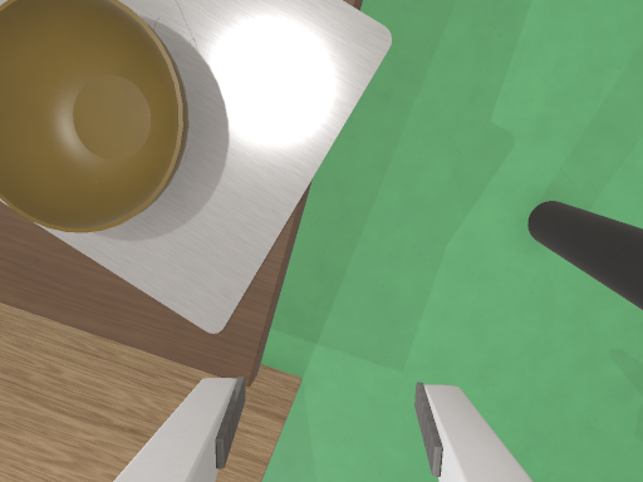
the bowl seen at column 86, row 113 distance along gripper axis ... 0.317 meters
jaws-to-surface at column 11, row 149 translation ... 0.237 meters to the left, 0.019 meters up and 0.292 meters forward
end effector tip to the surface at column 196, row 330 distance ... 0.345 meters
left/right shift for the surface at column 185, row 55 ... 0.111 meters to the left
the surface at column 185, row 55 forward separation from the fingertips along the gripper's axis ... 0.315 meters
shift to point the jaws at the bowl seen at column 86, row 113 ... 0.191 meters to the left and 0.045 meters up
